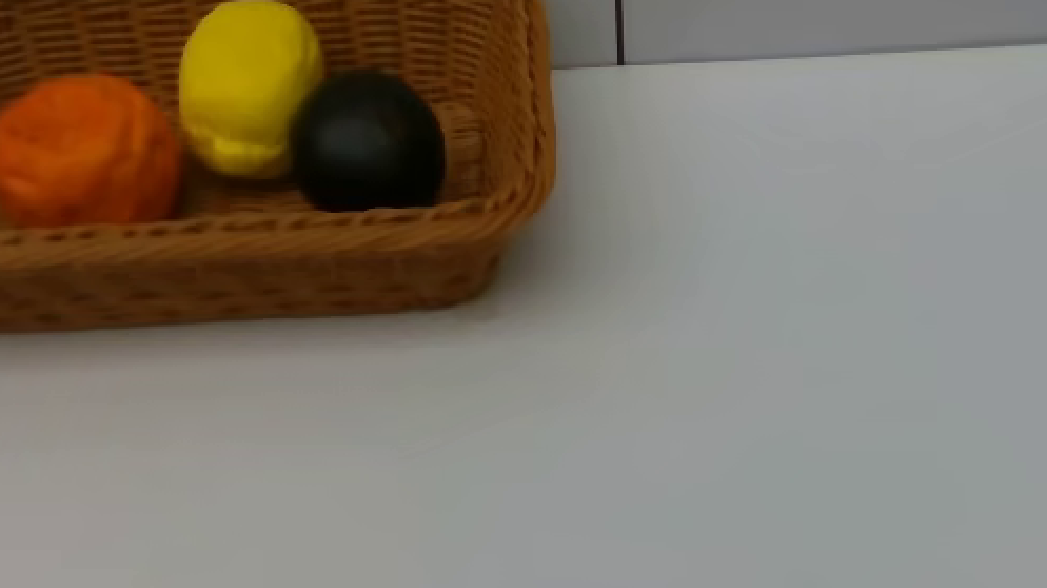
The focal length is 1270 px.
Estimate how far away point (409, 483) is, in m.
0.471
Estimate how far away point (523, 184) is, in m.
0.484
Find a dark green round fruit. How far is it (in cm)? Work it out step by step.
Location: (365, 138)
Edges: (291, 145), (440, 135)
Size in the image = sqrt((440 - 291)**2 + (145 - 135)**2) = 149 px
Physical size ~ 6.0 cm
Distance = focal length * physical size / size in the image = 1270 * 6.0 / 149 = 51.1 cm
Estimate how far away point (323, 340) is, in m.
0.522
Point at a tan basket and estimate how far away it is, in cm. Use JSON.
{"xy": [453, 26], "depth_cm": 60.1}
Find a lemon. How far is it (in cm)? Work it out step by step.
Location: (253, 68)
Edges: (213, 169), (277, 2)
Size in the image = sqrt((277 - 213)**2 + (169 - 2)**2) = 179 px
Physical size ~ 7.9 cm
Distance = focal length * physical size / size in the image = 1270 * 7.9 / 179 = 56.1 cm
